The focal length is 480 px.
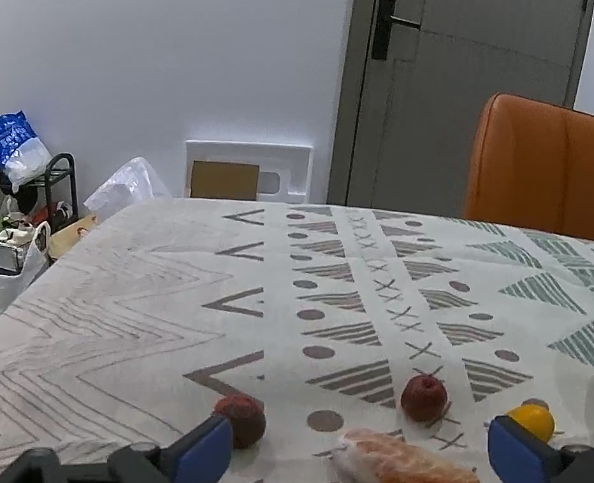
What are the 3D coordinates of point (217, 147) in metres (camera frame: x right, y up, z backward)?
(-0.294, 0.347, -1.708)

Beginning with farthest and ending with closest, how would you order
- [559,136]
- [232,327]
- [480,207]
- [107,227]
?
1. [559,136]
2. [480,207]
3. [107,227]
4. [232,327]

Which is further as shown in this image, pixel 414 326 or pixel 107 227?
pixel 107 227

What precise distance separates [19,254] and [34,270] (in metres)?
0.08

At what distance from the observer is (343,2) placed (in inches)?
60.35

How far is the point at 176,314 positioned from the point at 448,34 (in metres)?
1.61

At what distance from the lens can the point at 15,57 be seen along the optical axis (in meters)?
1.59

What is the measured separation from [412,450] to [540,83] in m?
1.81

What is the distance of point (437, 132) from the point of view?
169.9 centimetres

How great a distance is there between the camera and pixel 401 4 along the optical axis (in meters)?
1.52

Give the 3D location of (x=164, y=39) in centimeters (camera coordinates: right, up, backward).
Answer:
(-49.9, 74.8, -159.2)

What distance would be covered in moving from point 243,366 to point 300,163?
4.992 ft

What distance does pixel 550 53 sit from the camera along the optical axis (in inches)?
61.12

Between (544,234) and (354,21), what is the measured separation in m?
1.29

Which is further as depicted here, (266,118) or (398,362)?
(266,118)

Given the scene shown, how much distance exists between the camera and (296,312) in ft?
1.06

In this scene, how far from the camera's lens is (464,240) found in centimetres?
47.6

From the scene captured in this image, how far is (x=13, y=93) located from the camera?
64.80 inches

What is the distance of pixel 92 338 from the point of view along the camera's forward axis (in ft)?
0.92

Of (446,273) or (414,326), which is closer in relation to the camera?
(414,326)

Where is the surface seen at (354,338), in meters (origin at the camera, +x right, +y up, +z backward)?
(0.036, -0.061, -0.294)

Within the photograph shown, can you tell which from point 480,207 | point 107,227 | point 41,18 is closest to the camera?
point 107,227

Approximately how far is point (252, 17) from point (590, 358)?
159.5 cm
